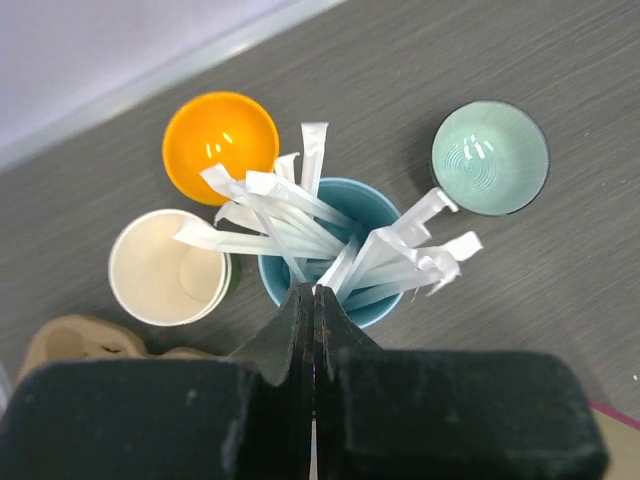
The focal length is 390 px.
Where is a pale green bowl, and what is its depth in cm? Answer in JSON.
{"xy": [490, 154], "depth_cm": 40.0}
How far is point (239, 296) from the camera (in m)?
0.416
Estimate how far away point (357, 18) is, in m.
0.447
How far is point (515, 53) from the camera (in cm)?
43.9
